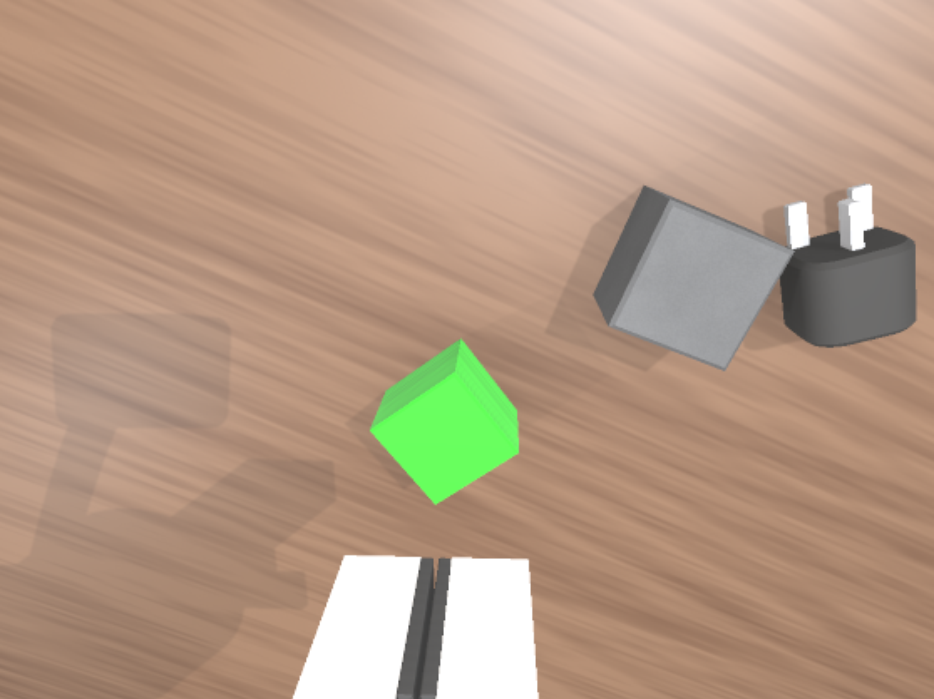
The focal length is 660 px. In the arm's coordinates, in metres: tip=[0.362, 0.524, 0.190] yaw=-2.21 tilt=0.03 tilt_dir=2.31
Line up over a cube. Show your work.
Cube: pixel (447, 423)
Spot straight below the gripper: (472, 333)
Offset right in the picture: about -0.007 m
Offset up in the picture: about -0.022 m
Picture right, in the arm's axes = (cos(yaw), sin(yaw)) = (cos(-2.21), sin(-2.21)) = (-0.597, -0.803)
Picture up, in the arm's axes = (-sin(yaw), cos(yaw)) = (0.803, -0.597)
Move = offset right * picture right + offset up * picture up = -0.007 * (-0.597, -0.803) + (-0.022) * (0.803, -0.597) = (-0.013, 0.019) m
New position = tip + move = (0.362, 0.524) + (-0.013, 0.019) = (0.349, 0.543) m
Length of the move = sqrt((-0.013)^2 + 0.019^2) = 0.023 m
Lined up to begin with (within 0.02 m)? 0.023 >= 0.02, so no
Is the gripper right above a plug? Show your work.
Plug: pixel (847, 276)
Spot straight below the gripper: (472, 333)
Offset right in the picture: about 0.124 m
Offset up in the picture: about 0.034 m
Picture right, in the arm's axes = (cos(yaw), sin(yaw)) = (cos(-2.21), sin(-2.21)) = (-0.597, -0.803)
Picture up, in the arm's axes = (-sin(yaw), cos(yaw)) = (0.803, -0.597)
Move = offset right * picture right + offset up * picture up = 0.124 * (-0.597, -0.803) + 0.034 * (0.803, -0.597) = (-0.047, -0.120) m
New position = tip + move = (0.362, 0.524) + (-0.047, -0.120) = (0.315, 0.404) m
Length of the move = sqrt((-0.047)^2 + (-0.120)^2) = 0.129 m
Lined up (within 0.02 m)? 0.129 >= 0.02, so no
